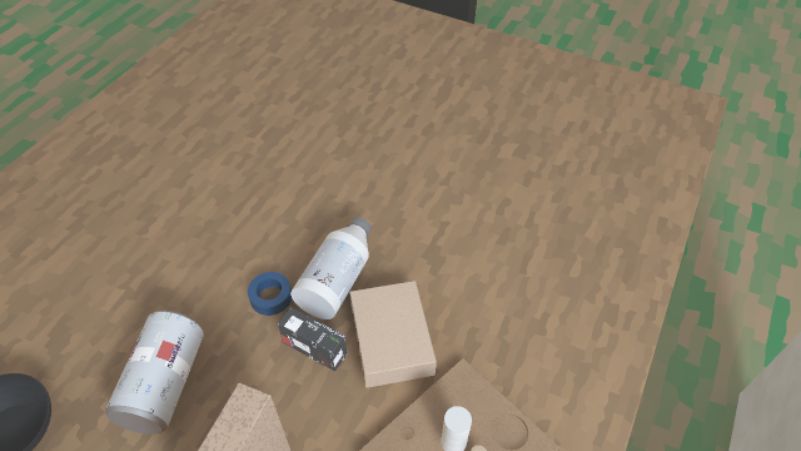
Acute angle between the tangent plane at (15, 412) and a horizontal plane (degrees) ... 1 deg
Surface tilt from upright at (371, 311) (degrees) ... 90 deg
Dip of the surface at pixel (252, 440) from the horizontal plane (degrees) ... 89 deg
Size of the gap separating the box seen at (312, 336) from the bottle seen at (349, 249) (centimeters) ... 2 centimetres
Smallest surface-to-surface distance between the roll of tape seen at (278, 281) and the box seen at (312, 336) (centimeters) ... 3 centimetres
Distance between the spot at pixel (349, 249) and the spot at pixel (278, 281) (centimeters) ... 10 centimetres
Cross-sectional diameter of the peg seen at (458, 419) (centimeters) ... 3 centimetres
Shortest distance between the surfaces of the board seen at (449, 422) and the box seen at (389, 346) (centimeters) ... 1 centimetre
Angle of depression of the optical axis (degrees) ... 51 deg
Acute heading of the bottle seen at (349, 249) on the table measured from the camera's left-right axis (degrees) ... 66 deg
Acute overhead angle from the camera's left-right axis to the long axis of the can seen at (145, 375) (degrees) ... 81 deg
